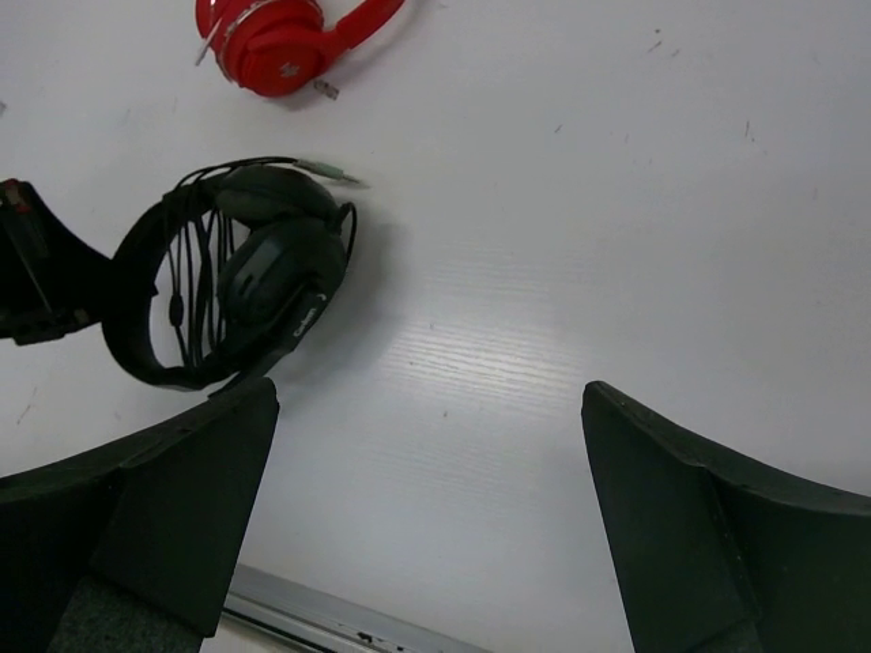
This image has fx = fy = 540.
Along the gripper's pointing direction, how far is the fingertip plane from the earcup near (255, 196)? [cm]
21.1 centimeters.

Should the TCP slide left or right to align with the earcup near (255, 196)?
Left.

